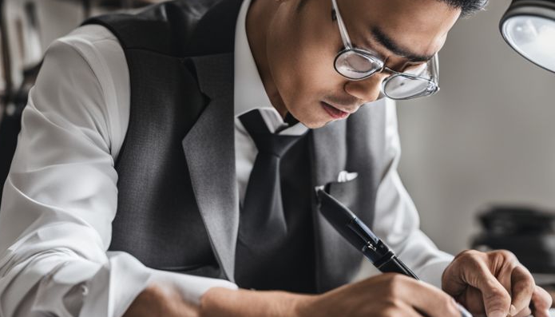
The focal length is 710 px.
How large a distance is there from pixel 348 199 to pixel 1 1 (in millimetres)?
1195

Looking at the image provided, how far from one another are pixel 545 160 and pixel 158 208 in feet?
10.2

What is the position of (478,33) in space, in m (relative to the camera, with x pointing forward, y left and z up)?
(4.06, -1.13, 0.70)

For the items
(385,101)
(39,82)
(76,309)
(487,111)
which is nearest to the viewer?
(76,309)

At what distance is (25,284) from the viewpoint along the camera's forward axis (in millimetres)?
771

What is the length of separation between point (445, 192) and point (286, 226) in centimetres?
296

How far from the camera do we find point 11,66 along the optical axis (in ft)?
6.58

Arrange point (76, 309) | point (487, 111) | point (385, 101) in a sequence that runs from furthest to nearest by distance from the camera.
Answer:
point (487, 111) > point (385, 101) > point (76, 309)

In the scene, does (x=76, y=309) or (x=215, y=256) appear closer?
(x=76, y=309)

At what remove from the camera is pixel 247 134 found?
1281 millimetres

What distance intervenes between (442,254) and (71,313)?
0.82m

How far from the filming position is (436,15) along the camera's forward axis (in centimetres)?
105

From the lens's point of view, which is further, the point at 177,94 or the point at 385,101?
the point at 385,101

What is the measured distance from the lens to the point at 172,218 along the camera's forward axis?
1.13 metres

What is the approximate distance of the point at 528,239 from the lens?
2.89 m

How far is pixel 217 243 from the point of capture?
111cm

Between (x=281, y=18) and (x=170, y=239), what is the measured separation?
420 mm

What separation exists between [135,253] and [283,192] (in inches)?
14.2

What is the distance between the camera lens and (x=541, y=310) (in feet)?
3.43

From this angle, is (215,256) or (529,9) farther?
(215,256)

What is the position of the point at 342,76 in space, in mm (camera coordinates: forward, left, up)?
(1125, -101, 129)

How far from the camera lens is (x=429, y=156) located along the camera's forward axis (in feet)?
13.4

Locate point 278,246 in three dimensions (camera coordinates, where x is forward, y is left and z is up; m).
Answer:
(1.33, 0.00, -0.16)
